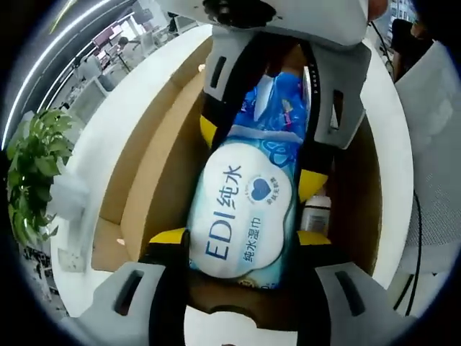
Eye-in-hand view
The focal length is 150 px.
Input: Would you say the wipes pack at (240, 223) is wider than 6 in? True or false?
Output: false
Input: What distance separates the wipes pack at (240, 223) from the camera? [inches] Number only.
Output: 4.1
